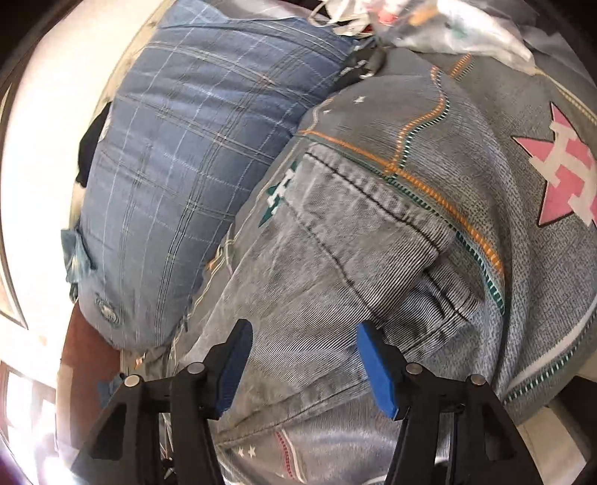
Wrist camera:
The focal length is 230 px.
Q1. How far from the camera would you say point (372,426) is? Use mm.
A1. 115 mm

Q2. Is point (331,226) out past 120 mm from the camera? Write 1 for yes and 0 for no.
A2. 1

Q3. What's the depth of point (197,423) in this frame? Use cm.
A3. 4.8 cm

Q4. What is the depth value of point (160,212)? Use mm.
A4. 439 mm

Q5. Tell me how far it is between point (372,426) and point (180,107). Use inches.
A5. 21.5 in

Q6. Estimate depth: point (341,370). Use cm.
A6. 14.4 cm

